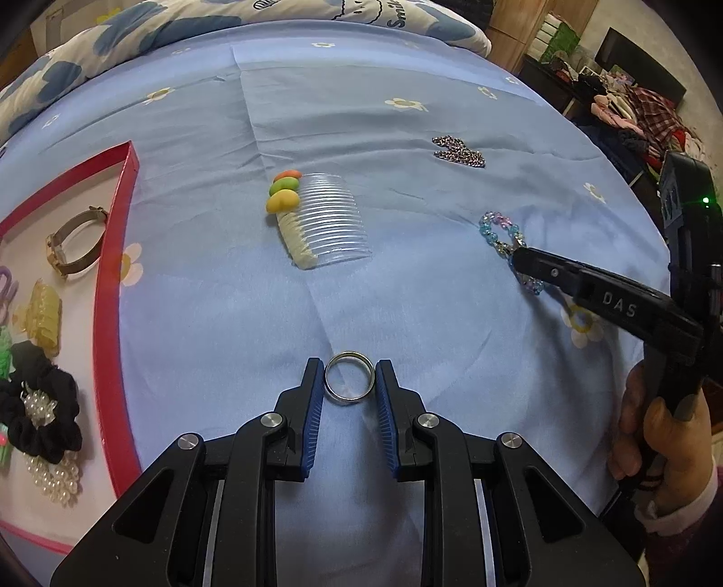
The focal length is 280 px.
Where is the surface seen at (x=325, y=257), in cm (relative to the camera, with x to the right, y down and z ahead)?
(-1.3, -2.3, 15.6)

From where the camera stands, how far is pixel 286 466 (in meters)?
0.068

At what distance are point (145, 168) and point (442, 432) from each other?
276 mm

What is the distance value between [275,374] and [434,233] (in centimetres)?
13.4

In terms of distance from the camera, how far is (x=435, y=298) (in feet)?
0.506

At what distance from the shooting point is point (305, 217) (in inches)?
6.36

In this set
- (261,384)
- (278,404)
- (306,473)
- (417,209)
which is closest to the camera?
(306,473)

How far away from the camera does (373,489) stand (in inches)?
3.91

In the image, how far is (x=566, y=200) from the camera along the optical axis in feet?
0.817

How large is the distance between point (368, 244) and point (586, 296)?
0.137 metres

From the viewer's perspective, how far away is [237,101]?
23.2 cm

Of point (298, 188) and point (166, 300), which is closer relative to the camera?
point (166, 300)

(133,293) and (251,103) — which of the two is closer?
(133,293)

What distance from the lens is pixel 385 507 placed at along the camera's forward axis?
0.095m

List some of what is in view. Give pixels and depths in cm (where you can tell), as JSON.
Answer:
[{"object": "blue flowered bedsheet", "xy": [316, 113], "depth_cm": 23.2}, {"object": "red-rimmed tray", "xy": [115, 280], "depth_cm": 12.1}, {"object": "clear hair comb", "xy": [323, 226]}, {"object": "ring", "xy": [349, 377]}, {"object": "black scrunchie", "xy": [39, 402]}, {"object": "watch", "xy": [72, 242]}]

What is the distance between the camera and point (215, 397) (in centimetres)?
11.1

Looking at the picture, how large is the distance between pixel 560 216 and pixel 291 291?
28.3 centimetres

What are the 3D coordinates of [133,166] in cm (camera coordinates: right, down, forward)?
(-18.0, -11.0, 16.3)
